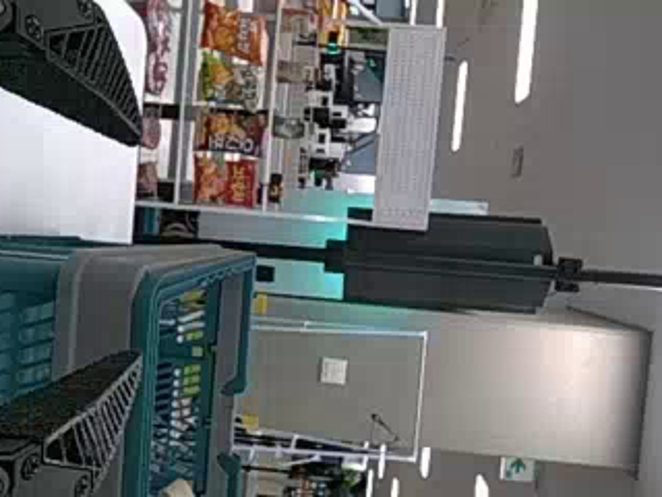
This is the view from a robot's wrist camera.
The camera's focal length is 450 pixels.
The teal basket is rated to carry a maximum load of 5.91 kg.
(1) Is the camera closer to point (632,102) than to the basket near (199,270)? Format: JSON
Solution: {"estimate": false}
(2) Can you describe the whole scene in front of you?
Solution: The view is turned sideways and shows what looks like a shop, with colourful packets on shelves and bright strip lights on the ceiling. A teal and grey plastic basket is close to you, between your black gripper fingers. Beyond it are a dark panel on a pole, pale walls and a green sign.
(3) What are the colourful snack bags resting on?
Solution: The colourful snack bags are on the store shelves.
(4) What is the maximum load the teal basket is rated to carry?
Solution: 5.91 kg
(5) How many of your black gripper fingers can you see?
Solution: You can see two black gripper fingers.
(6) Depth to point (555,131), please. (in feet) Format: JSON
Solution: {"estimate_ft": 11.7}
